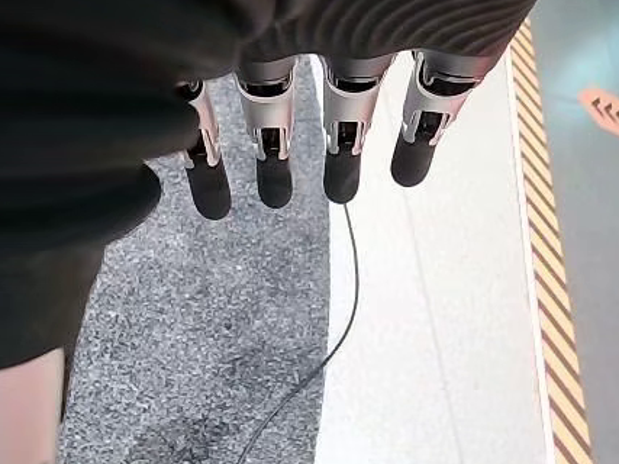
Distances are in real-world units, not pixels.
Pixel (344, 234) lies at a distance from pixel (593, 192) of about 0.798 metres.
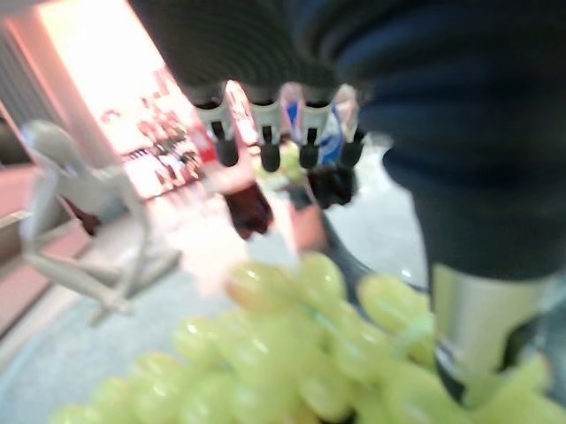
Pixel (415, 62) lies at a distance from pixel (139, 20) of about 0.071 metres.
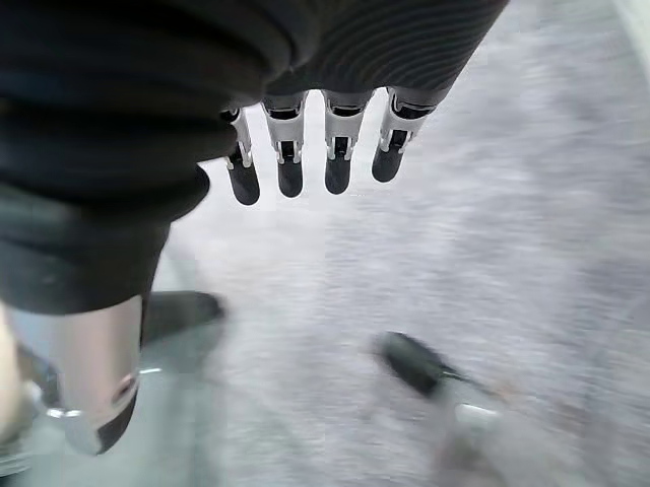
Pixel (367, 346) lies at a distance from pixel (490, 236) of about 0.306 metres.
